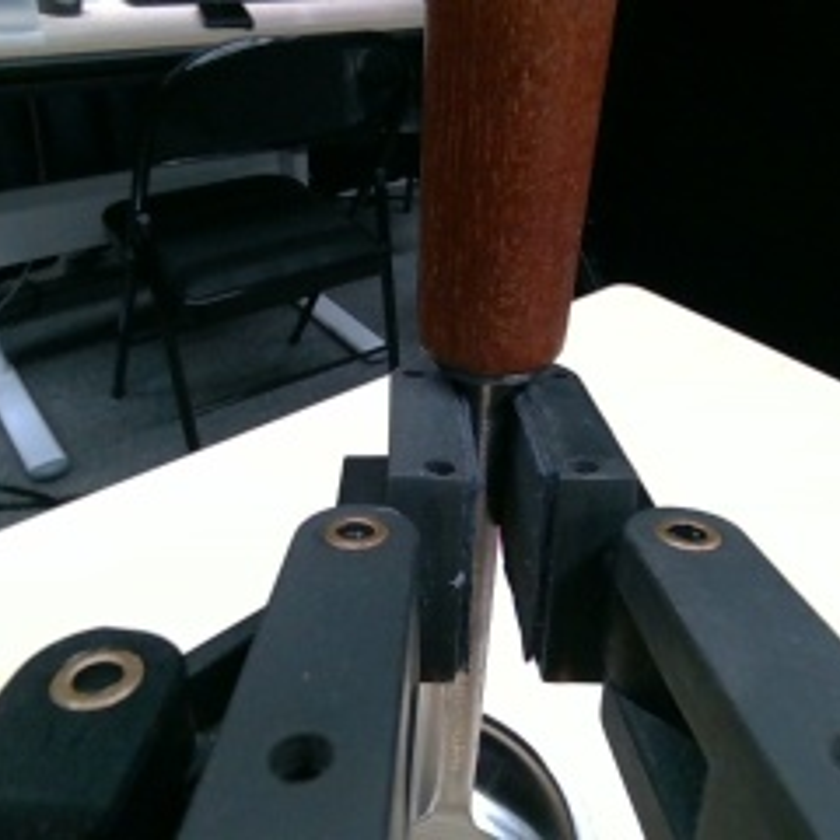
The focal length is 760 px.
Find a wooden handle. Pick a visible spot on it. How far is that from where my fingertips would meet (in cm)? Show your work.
Where the fingertips would meet: pixel (491, 471), depth ≈ 11.4 cm
Wooden handle: pixel (516, 50), depth ≈ 7.9 cm
Forward = object depth - fingertip depth = 7.9 - 11.4 = -3.5 cm
Right of the fingertips ≈ 0.0 cm
Down from the fingertips ≈ -4.6 cm
Total distance = √(forward² + right² + down²) = √((-3.5)² + 0.0² + (-4.6)²) = 5.8 cm
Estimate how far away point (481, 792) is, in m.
0.340
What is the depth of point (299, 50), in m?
1.104
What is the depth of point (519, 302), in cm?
9.2
